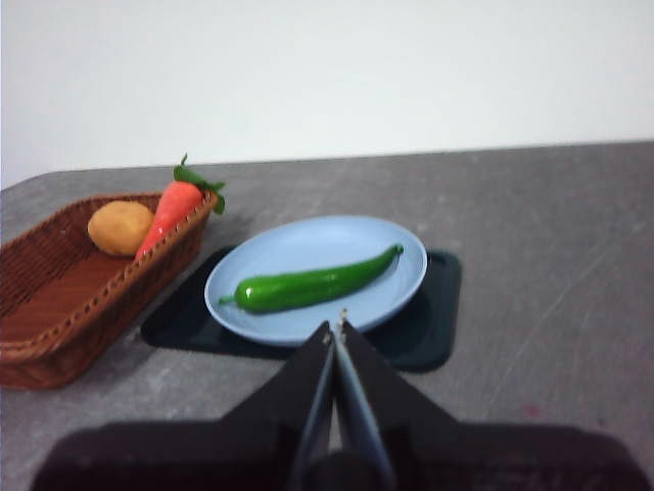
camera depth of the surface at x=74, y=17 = 0.780 metres
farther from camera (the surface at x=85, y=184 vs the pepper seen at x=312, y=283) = the surface at x=85, y=184
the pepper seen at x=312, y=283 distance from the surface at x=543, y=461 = 0.341 metres
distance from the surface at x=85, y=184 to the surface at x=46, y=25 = 0.279 metres
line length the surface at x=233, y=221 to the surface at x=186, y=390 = 0.298 metres
